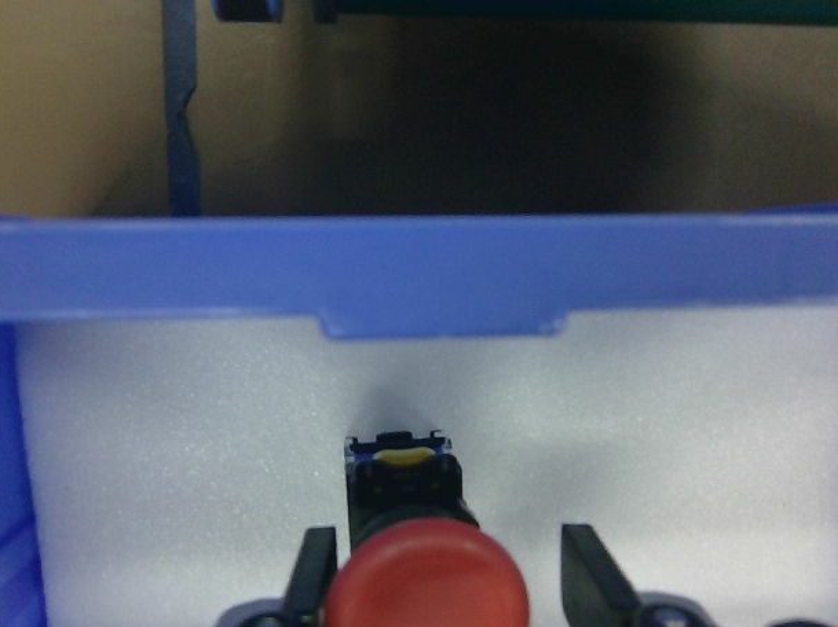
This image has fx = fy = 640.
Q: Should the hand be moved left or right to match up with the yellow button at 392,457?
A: left
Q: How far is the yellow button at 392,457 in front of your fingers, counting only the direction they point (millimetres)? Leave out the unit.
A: 7
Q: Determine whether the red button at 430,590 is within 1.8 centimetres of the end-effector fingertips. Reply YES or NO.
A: NO
